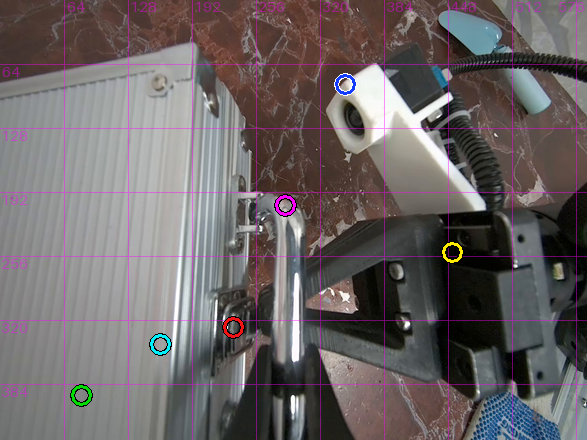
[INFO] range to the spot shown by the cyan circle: 7.2 cm
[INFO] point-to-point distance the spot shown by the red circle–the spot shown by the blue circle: 11.4 cm
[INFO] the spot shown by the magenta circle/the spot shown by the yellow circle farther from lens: the spot shown by the yellow circle
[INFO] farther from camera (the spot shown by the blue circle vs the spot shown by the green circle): the spot shown by the blue circle
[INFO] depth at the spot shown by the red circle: 9.2 cm
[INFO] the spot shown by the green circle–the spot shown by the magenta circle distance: 8.3 cm
